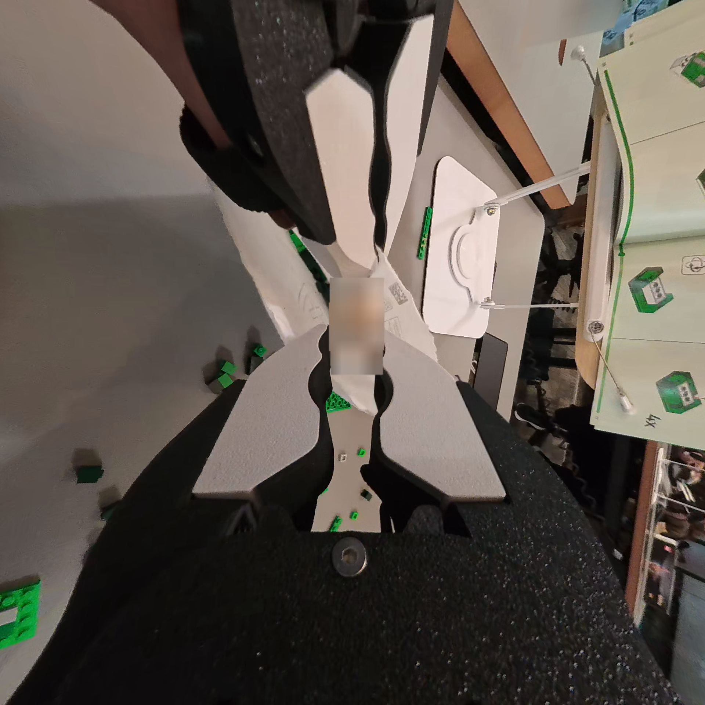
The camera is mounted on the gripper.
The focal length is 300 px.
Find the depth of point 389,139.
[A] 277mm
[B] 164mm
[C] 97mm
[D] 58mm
C
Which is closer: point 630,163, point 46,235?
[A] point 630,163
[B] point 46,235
B
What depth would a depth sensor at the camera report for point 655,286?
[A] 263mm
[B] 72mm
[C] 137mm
A
